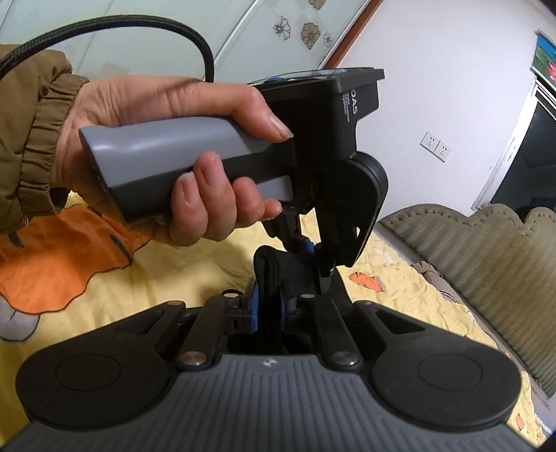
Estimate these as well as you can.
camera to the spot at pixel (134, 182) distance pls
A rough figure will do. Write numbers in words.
Eleven centimetres
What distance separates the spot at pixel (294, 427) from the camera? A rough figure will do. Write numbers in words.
Four centimetres
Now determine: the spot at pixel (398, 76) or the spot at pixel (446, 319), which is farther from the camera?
The spot at pixel (398, 76)
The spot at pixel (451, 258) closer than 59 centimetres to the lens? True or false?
False
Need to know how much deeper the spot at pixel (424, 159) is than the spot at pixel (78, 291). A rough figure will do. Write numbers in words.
One hundred nine centimetres
